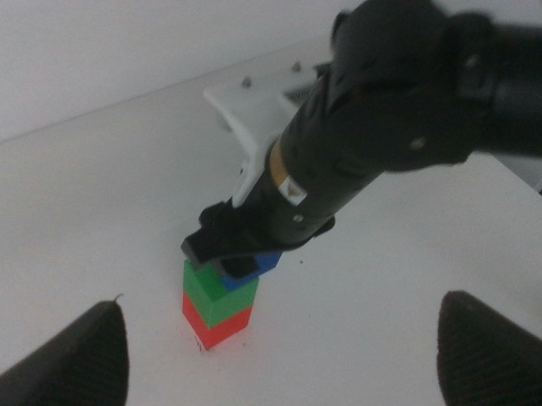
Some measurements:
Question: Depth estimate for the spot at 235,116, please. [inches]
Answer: Looks like 12.8 inches.

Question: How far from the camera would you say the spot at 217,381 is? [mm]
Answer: About 498 millimetres.

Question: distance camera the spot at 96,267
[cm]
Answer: Around 56.0 centimetres.

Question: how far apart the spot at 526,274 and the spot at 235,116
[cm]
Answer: About 46.5 centimetres.

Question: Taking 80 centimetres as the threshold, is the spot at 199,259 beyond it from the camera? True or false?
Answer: False

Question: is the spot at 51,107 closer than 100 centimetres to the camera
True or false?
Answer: True

